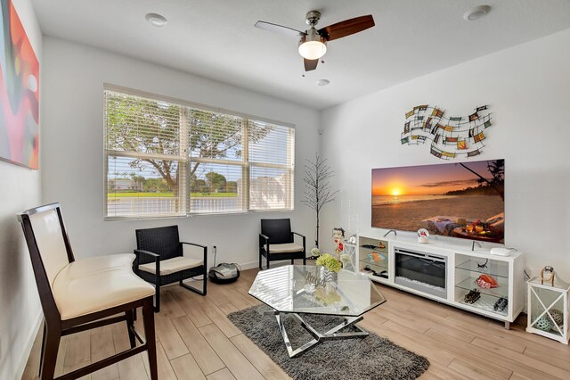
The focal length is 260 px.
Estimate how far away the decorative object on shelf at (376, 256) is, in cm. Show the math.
Edges: (368, 256), (385, 256)
Physical size ≈ 23.4 cm
Size in pixels = 385 - 368 = 17 px
Depth = focal length * physical size / size in pixels = 260 * 23.4 / 17 = 357.9 cm
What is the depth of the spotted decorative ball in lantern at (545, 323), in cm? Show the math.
Edges: (538, 318), (550, 330)
Physical size ≈ 14.9 cm
Size in pixels = sqrt((550 - 538)^2 + (330 - 318)^2) = 17 px
Depth = focal length * physical size / size in pixels = 260 * 14.9 / 17 = 227.9 cm
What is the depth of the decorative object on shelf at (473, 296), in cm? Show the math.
Edges: (464, 296), (480, 296)
Physical size ≈ 17.1 cm
Size in pixels = 480 - 464 = 16 px
Depth = focal length * physical size / size in pixels = 260 * 17.1 / 16 = 277.9 cm
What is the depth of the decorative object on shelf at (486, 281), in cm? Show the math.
Edges: (475, 281), (497, 282)
Physical size ≈ 23.1 cm
Size in pixels = sqrt((497 - 475)^2 + (282 - 281)^2) = 22 px
Depth = focal length * physical size / size in pixels = 260 * 23.1 / 22 = 273.0 cm
